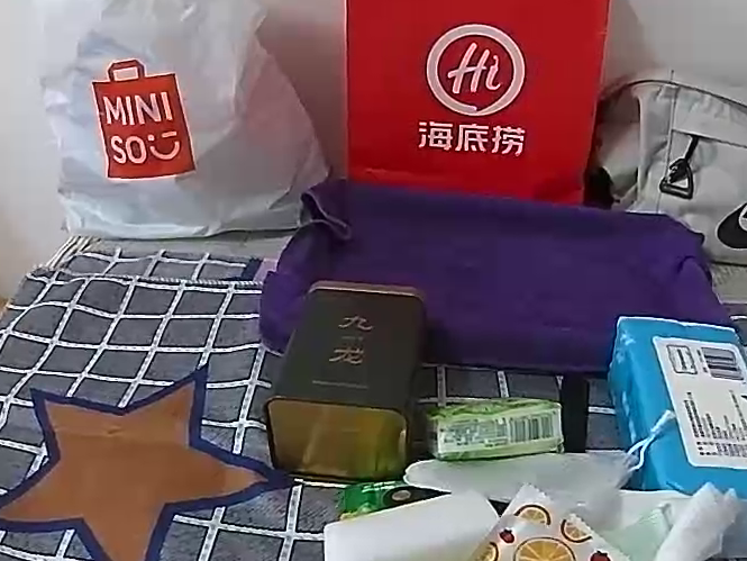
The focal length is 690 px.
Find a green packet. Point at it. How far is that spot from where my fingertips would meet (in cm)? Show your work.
Where the fingertips would meet: at (411, 553), depth ≈ 13.1 cm
Green packet: at (476, 426), depth ≈ 38.4 cm
Forward = object depth − fingertip depth = 38.4 − 13.1 = 25.3 cm
Right of the fingertips ≈ 3.6 cm
Down from the fingertips ≈ -0.5 cm
Straight-line distance = √(forward² + right² + down²) = √(25.3² + 3.6² + (-0.5)²) = 25.6 cm
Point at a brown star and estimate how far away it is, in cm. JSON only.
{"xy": [115, 477], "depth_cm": 38.5}
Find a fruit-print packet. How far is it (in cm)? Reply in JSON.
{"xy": [538, 553], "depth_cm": 31.0}
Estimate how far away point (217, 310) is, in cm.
52.5
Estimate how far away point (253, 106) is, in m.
0.523
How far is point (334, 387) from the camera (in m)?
0.373
